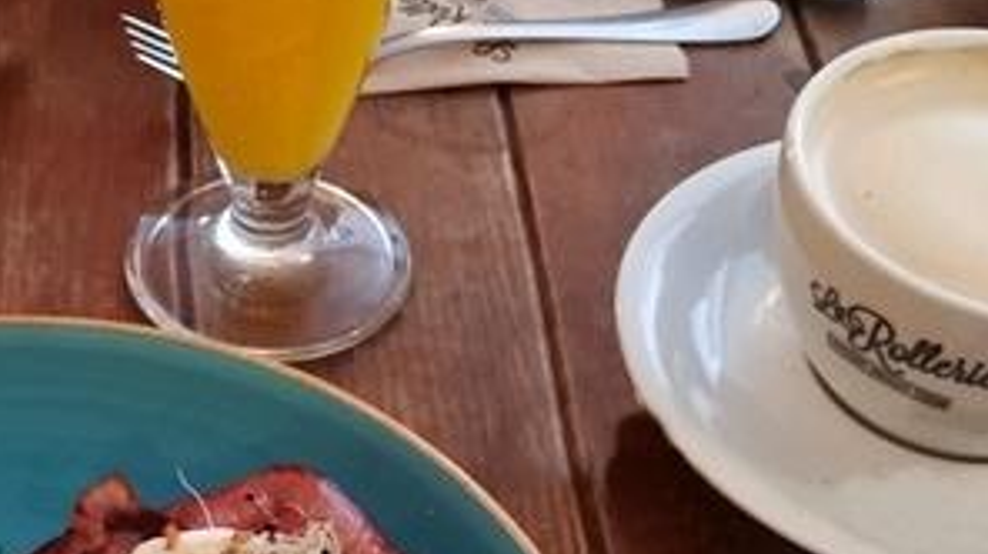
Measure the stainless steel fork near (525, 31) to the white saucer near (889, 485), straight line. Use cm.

19 centimetres

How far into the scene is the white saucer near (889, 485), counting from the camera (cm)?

62 centimetres

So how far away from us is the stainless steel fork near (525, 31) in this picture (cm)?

75 centimetres

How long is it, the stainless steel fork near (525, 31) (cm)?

18 centimetres

